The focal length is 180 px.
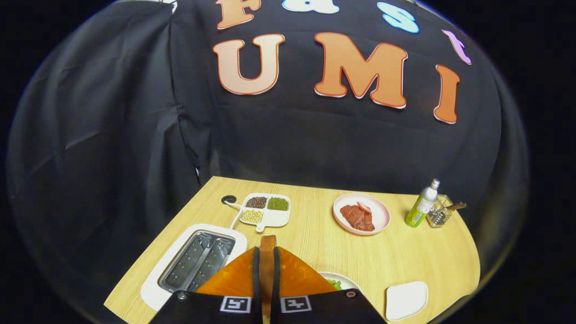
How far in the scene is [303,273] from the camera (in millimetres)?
92

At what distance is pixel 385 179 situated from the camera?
0.730 metres

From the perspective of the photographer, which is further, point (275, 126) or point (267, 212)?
point (275, 126)

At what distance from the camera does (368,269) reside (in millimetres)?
344

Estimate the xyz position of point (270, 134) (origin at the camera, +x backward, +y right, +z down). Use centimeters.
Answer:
(-78.5, -7.3, -14.1)

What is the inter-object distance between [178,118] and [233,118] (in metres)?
0.302

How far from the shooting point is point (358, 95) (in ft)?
1.994

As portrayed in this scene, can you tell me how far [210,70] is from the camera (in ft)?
2.310

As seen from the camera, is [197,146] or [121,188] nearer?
[121,188]

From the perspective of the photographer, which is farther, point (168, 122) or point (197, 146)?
point (197, 146)

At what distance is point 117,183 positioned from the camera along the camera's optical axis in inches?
20.15

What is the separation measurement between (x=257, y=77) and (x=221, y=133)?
37.0 cm

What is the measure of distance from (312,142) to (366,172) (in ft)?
0.914

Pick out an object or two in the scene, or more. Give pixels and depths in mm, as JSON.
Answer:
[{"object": "counter", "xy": [405, 255], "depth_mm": 367}, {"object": "emptied toaster", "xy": [195, 262], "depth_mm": 217}]

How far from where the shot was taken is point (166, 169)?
76.4 centimetres

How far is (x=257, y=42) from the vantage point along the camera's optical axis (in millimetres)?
588

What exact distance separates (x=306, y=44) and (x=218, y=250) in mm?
780

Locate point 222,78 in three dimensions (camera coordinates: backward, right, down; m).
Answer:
(-0.711, -0.283, -0.448)
